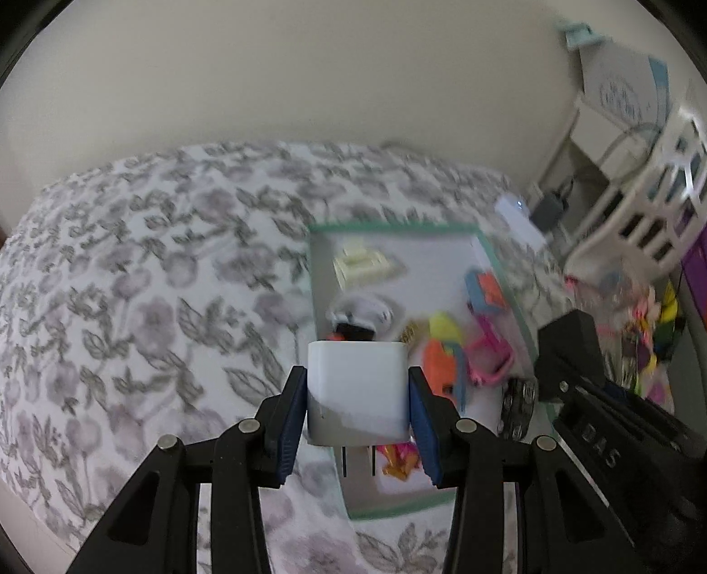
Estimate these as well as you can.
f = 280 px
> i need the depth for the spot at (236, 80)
363 mm
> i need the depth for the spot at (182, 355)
225 mm
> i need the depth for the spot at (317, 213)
349 mm
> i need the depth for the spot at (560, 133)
417 mm
